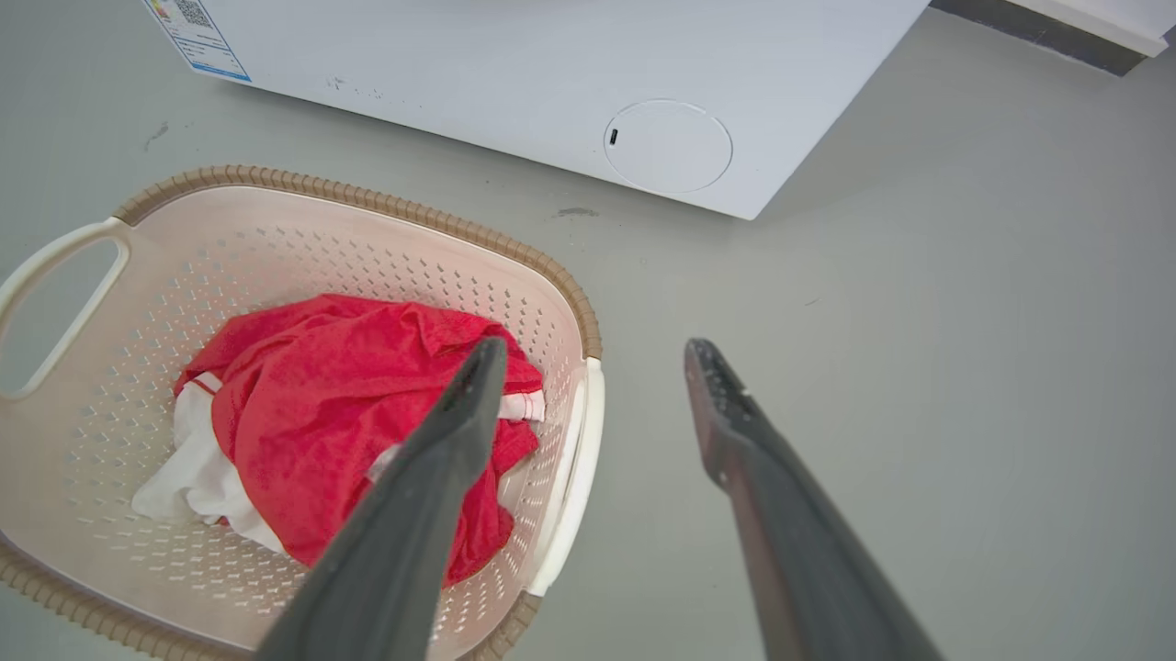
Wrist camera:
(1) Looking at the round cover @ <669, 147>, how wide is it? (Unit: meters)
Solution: Best guess: 0.118 meters.
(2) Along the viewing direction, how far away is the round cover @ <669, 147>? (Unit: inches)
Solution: Roughly 16.2 inches.
